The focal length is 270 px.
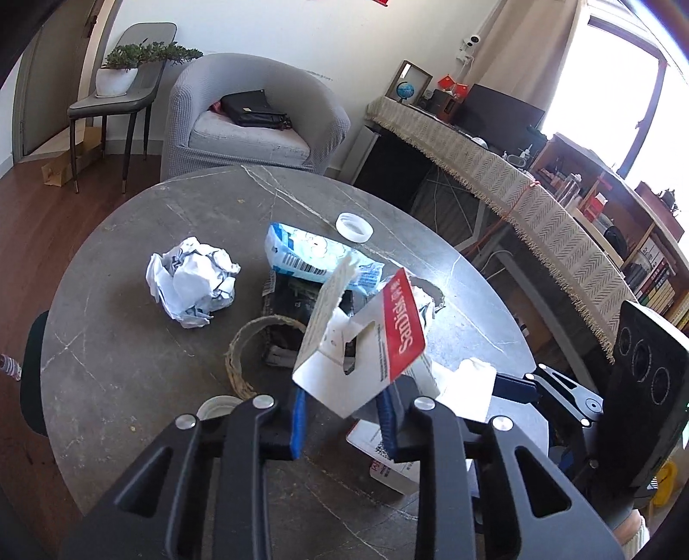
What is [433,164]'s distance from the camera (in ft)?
4.920

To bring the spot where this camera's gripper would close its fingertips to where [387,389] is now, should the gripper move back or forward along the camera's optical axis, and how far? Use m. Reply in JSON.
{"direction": "back", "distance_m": 0.044}

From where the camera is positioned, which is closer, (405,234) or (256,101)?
(405,234)

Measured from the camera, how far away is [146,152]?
104.4 cm

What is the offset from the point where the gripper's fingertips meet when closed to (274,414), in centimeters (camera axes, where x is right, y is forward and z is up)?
(-2.1, -5.5, -0.6)

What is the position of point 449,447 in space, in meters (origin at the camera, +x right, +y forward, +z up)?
(0.028, 0.056, -0.043)

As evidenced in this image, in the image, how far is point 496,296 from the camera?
1.116 feet

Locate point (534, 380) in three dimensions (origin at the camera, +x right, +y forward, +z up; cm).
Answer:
(14.0, 14.6, -6.9)

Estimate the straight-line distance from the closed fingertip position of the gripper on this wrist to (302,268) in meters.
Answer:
0.058

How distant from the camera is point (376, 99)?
1.336 m

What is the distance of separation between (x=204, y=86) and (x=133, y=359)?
1.068 metres

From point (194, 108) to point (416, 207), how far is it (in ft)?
4.696

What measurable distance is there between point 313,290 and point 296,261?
0.021m

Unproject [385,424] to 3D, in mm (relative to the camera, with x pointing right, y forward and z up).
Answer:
(14, 76, -45)

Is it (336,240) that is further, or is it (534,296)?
(534,296)

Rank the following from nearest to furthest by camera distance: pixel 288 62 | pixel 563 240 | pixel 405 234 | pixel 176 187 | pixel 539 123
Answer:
1. pixel 176 187
2. pixel 405 234
3. pixel 563 240
4. pixel 539 123
5. pixel 288 62

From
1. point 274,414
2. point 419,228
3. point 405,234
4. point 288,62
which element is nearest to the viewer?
point 274,414

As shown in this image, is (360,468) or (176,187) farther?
(176,187)

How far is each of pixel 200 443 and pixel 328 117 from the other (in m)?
1.064

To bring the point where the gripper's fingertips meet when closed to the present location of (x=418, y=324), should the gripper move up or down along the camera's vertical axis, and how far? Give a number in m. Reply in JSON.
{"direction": "up", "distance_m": 0.022}

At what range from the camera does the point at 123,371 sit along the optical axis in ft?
0.316

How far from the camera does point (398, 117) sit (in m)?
1.206

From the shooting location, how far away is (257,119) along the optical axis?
89.4 cm

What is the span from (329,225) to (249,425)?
0.233 meters

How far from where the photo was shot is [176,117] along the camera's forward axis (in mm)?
613

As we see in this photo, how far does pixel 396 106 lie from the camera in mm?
1212

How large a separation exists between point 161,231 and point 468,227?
1.461 meters
